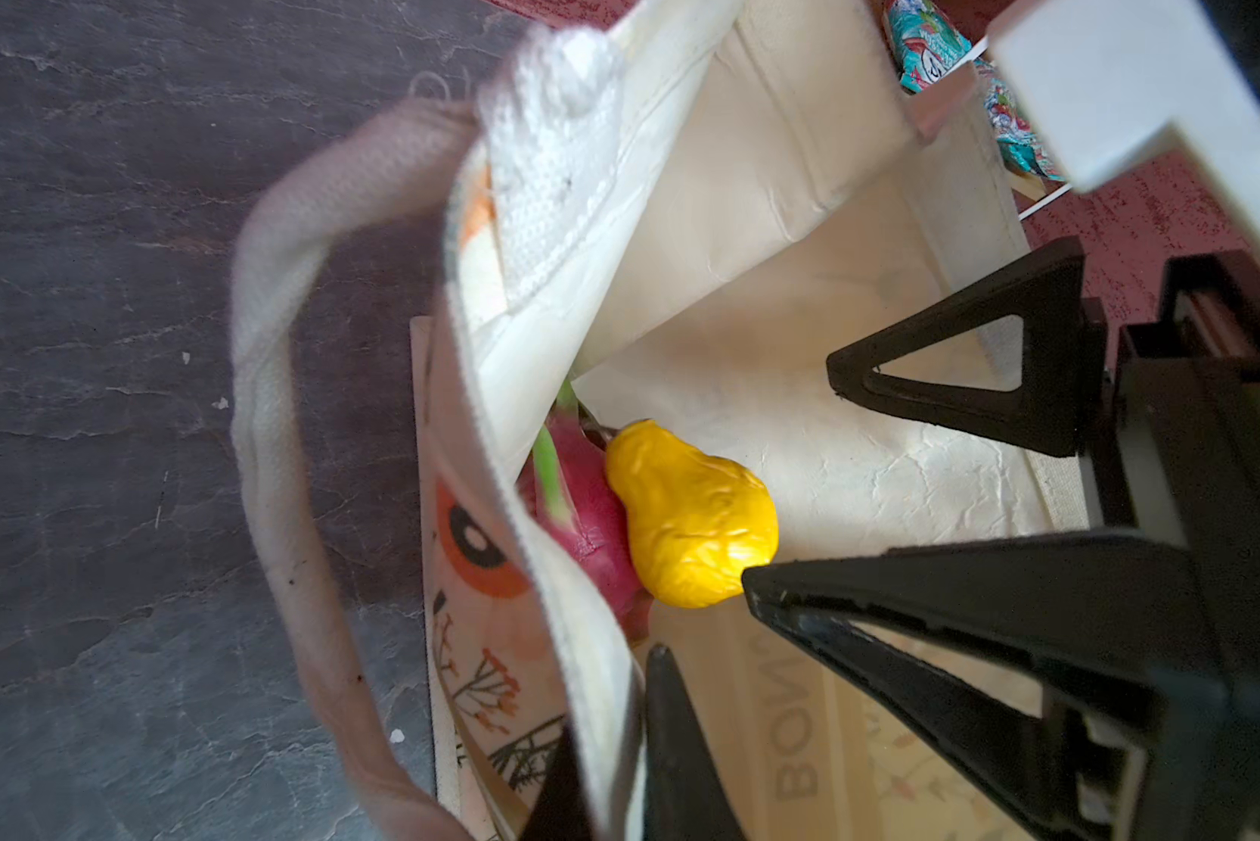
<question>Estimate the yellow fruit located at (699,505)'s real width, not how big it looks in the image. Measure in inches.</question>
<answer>2.4 inches</answer>
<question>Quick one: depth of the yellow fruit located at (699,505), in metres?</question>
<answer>0.213 metres</answer>
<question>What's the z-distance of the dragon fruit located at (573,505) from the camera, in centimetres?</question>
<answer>23.8 centimetres</answer>
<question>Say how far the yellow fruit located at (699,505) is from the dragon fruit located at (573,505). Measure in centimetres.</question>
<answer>6.1 centimetres</answer>
